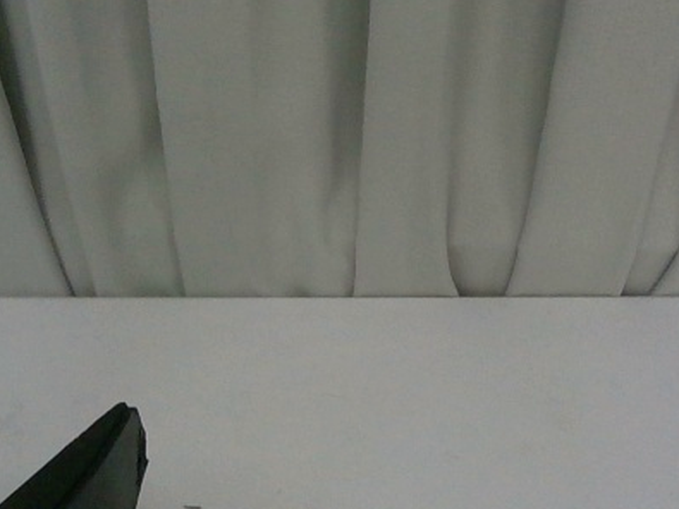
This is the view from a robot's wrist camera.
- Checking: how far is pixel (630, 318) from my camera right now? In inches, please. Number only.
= 22.5
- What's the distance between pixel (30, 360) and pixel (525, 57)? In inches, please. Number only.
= 17.0
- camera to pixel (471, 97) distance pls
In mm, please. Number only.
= 483
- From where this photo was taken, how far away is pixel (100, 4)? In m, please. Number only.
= 0.456
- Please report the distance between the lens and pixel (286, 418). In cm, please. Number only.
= 47.5
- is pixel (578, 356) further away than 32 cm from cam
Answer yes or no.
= yes
